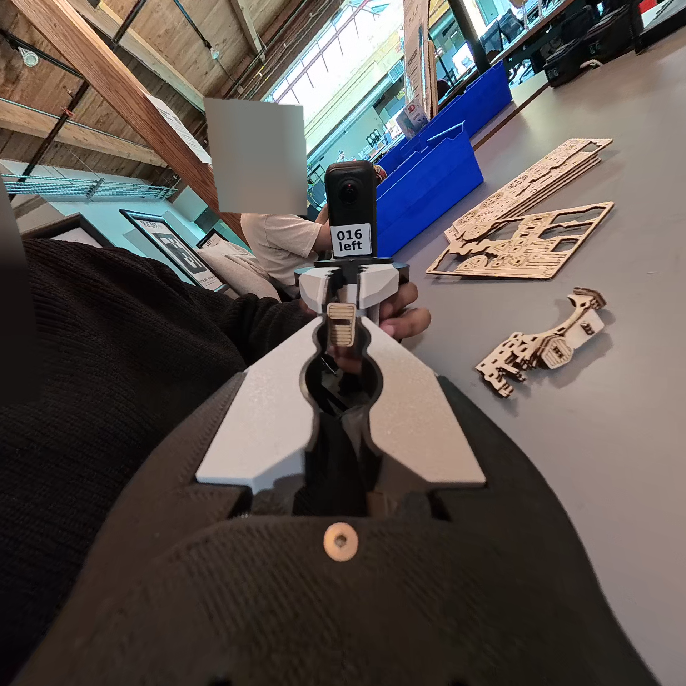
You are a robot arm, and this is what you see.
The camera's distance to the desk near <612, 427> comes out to 14.2 cm.
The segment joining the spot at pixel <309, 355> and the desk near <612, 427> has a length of 15.5 cm.
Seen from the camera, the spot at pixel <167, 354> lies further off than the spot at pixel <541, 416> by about 11.0 cm.
